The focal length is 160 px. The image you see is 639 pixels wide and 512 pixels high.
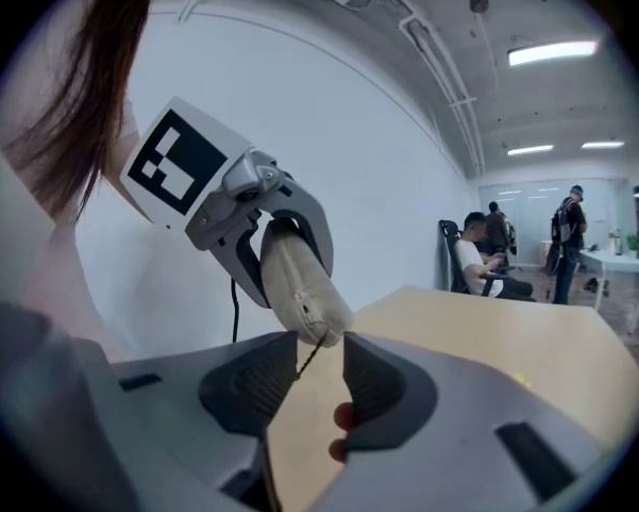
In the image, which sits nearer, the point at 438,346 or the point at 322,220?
the point at 322,220

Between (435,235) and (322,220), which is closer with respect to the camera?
(322,220)

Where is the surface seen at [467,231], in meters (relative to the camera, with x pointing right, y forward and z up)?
(1.331, 1.136, 0.210)

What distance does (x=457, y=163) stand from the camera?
2329 millimetres

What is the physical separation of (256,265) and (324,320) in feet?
0.333

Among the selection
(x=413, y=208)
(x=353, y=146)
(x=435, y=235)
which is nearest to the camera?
(x=353, y=146)

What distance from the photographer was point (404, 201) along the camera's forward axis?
91.5 centimetres

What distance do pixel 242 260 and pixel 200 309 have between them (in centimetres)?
33.0

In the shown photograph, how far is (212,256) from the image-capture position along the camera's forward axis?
367 mm

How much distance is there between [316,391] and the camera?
0.938 ft

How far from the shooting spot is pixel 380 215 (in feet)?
2.491

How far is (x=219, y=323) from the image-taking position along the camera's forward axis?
1.235 ft

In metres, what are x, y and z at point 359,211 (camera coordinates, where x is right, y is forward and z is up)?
(0.176, 0.672, 0.194)

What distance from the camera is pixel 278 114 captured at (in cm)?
43.6

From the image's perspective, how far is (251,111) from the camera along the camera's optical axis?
384 mm

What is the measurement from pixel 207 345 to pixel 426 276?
4.671 ft

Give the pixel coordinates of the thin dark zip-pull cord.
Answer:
(313, 354)

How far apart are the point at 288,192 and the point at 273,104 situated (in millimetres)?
569
